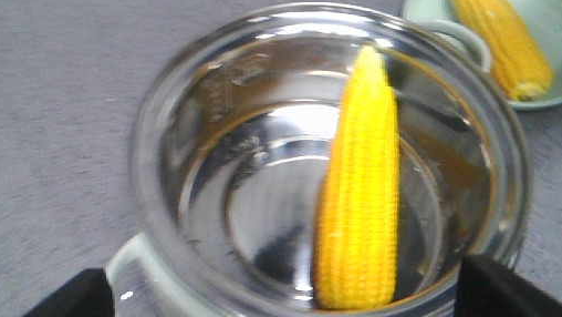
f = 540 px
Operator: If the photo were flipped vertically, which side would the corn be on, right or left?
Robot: Right.
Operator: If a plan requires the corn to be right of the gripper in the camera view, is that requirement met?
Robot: Yes.
